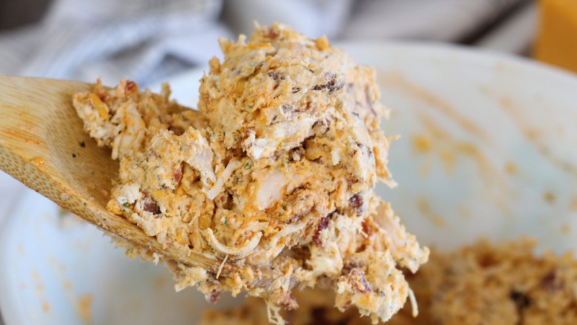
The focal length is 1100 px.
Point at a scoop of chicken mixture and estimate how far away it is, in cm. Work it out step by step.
Location: (263, 174)
Edges: (98, 85), (421, 262)
Span in the image = sqrt((421 - 98)^2 + (262 - 85)^2) = 368 px
Real span: about 9.0 cm
Distance = focal length * real span / span in the image = 1100 * 9.0 / 368 = 26.9 cm
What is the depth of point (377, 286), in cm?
27.3
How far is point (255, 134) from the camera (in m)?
0.261
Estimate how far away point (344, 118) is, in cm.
26.6
